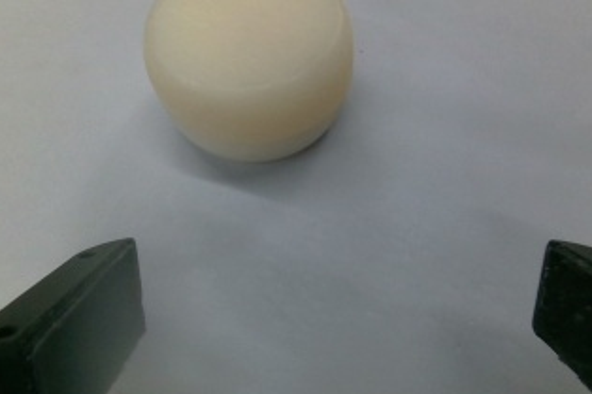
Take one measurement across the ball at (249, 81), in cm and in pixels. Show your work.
Physical span ~ 6.0 cm
Opposite edges: (151, 81), (349, 81)
Span in the image = 349 - 151 = 198 px
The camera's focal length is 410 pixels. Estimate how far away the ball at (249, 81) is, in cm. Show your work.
Distance from the camera = focal length * physical span / span in the image = 410 * 6.0 / 198 = 12.4 cm
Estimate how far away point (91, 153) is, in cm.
14.8
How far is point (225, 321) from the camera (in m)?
0.125
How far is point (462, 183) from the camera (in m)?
0.141
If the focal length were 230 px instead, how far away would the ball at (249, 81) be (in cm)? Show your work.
Distance from the camera = focal length * physical span / span in the image = 230 * 6.0 / 198 = 7.0 cm
